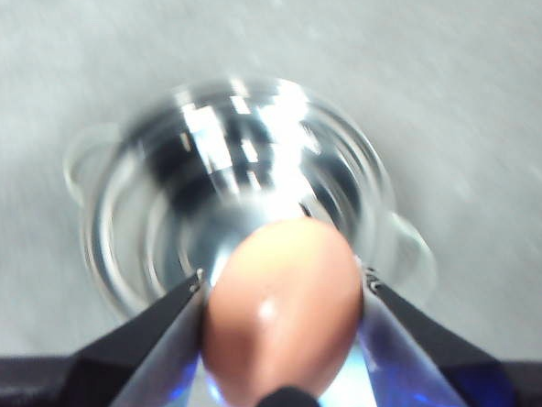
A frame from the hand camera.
Question: What distance is the egg at pixel x=284, y=313 from the camera at, in mm? Format: JSON
Answer: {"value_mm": 99}

Question: camera to the point at x=525, y=158 distance pls
[mm] Format: JSON
Answer: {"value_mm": 465}

Question: From where the camera stands, is the point at x=303, y=158 or the point at x=290, y=353 closer? Format: JSON
Answer: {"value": "point at x=290, y=353"}

Question: From the camera, how far is the point at x=482, y=247, in mm? Format: JSON
Answer: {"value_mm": 430}

